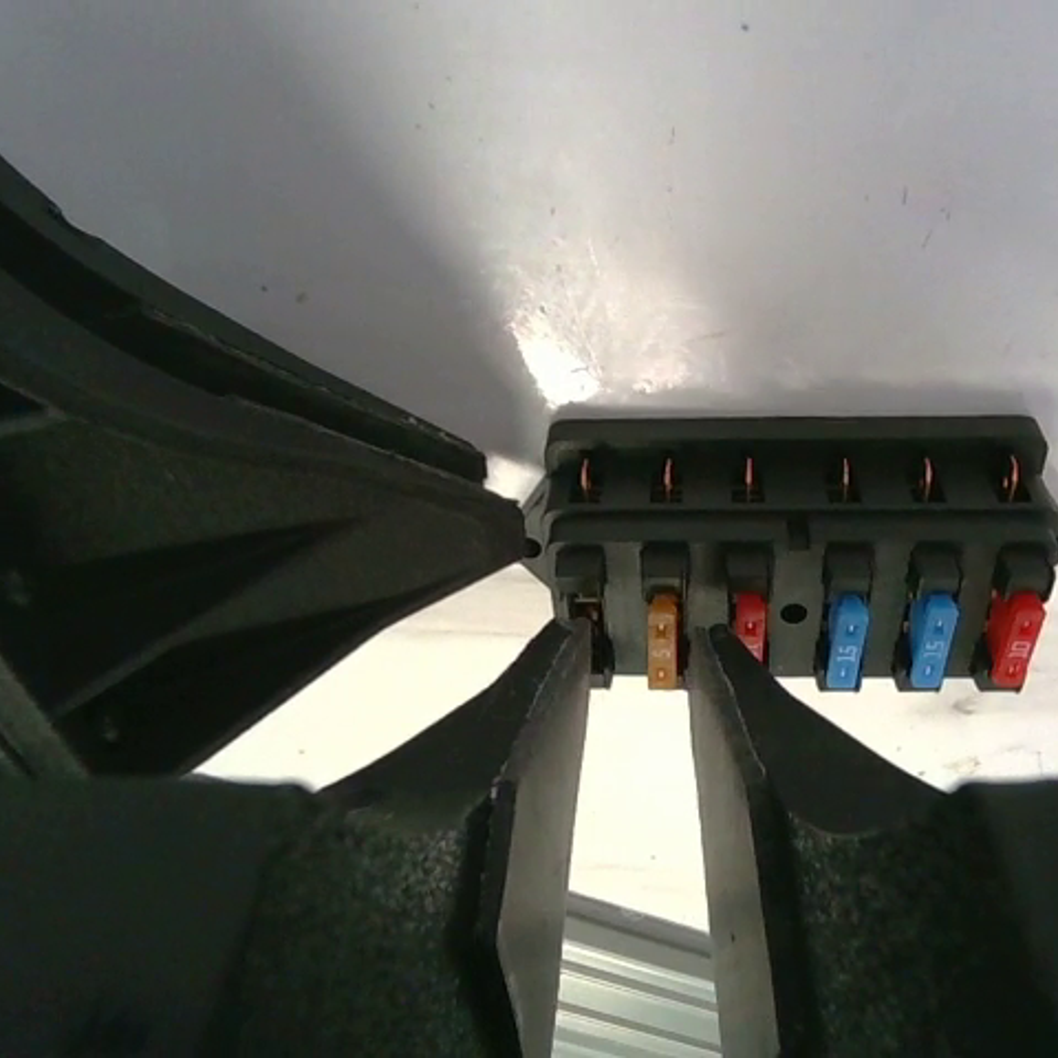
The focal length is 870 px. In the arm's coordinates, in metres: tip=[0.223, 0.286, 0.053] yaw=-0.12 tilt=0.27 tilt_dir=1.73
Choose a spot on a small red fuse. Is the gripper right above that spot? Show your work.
Small red fuse: at (752, 605)
Going straight down, the gripper lands at: (628, 593)
Error right in the picture ≈ 0.022 m
Error up in the picture ≈ 0.004 m
Picture right, in the arm's axes = (cos(yaw), sin(yaw)) = (cos(-0.12), sin(-0.12)) = (0.993, -0.120)
Picture up, in the arm's axes = (-sin(yaw), cos(yaw)) = (0.120, 0.993)
Move = error right * picture right + error up * picture up = 0.022 * (0.993, -0.120) + 0.004 * (0.120, 0.993) = (0.022, 0.001) m
New position = tip + move = (0.223, 0.286) + (0.022, 0.001) = (0.245, 0.287) m
Distance to move = sqrt(0.022^2 + 0.001^2) = 0.022 m
Lined up (within 0.02 m)? 0.022 >= 0.02, so no
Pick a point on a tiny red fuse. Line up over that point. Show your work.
Tiny red fuse: at (1017, 618)
Going straight down, the gripper lands at: (628, 593)
Error right in the picture ≈ 0.067 m
Error up in the picture ≈ 0.003 m
Picture right, in the arm's axes = (cos(yaw), sin(yaw)) = (cos(-0.12), sin(-0.12)) = (0.993, -0.120)
Picture up, in the arm's axes = (-sin(yaw), cos(yaw)) = (0.120, 0.993)
Move = error right * picture right + error up * picture up = 0.067 * (0.993, -0.120) + 0.003 * (0.120, 0.993) = (0.067, -0.005) m
New position = tip + move = (0.223, 0.286) + (0.067, -0.005) = (0.290, 0.281) m
Distance to move = sqrt(0.067^2 + (-0.005)^2) = 0.067 m
Lined up before moving (within 0.02 m)? 0.067 >= 0.02, so no
